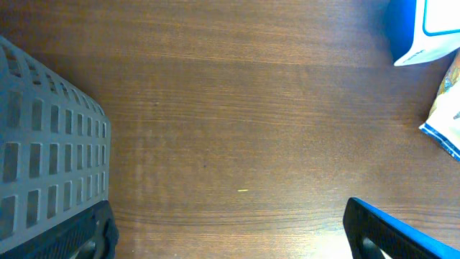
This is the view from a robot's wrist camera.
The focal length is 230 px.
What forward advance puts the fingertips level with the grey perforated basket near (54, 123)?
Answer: About 112 millimeters.
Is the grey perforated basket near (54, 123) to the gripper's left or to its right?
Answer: Left, I think.
